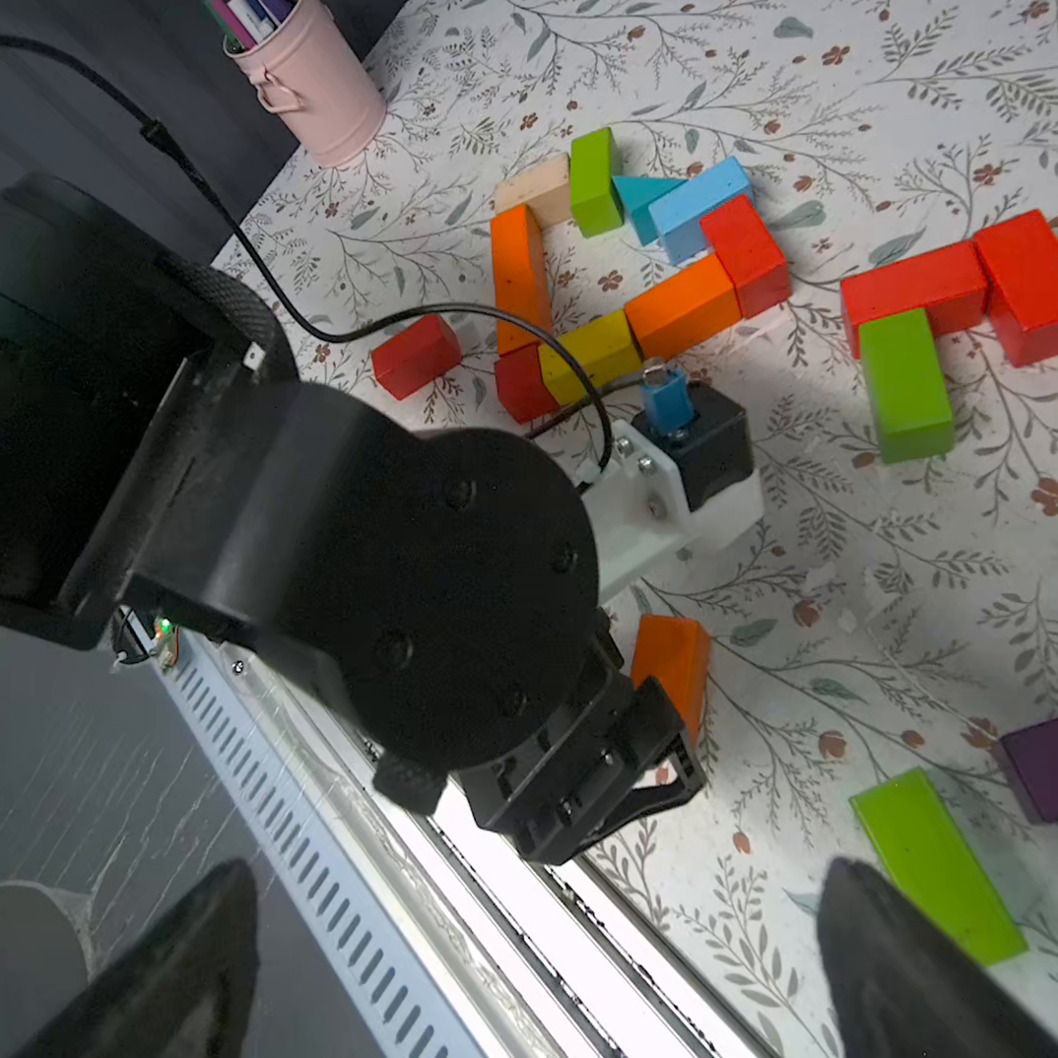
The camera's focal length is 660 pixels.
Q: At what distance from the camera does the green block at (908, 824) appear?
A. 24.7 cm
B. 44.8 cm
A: A
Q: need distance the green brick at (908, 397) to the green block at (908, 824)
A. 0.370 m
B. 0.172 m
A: B
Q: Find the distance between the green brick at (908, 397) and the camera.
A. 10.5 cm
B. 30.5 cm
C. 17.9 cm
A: B
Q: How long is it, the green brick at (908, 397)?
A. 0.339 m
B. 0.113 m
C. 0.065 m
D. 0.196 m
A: C
